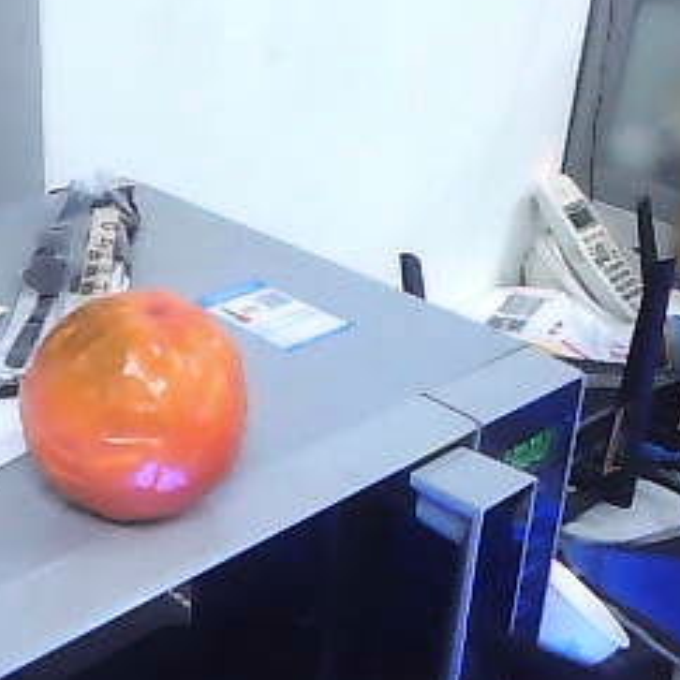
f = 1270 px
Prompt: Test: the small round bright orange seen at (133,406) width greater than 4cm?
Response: Yes.

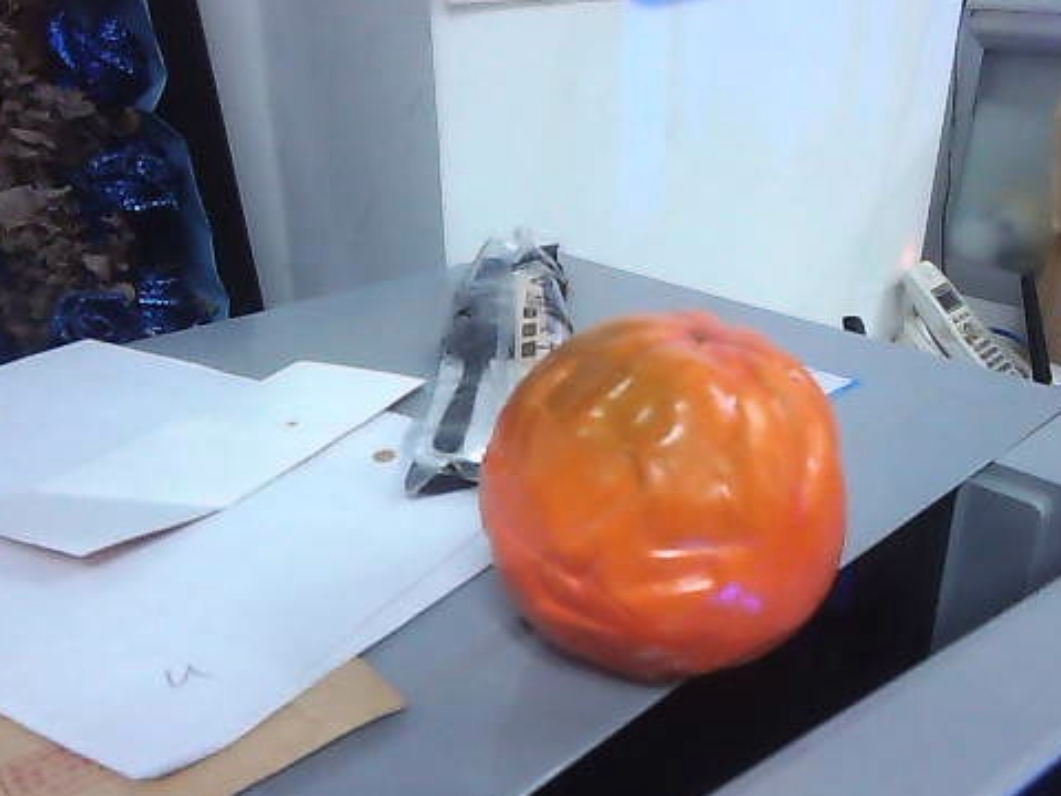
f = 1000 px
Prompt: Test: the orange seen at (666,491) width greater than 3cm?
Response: Yes.

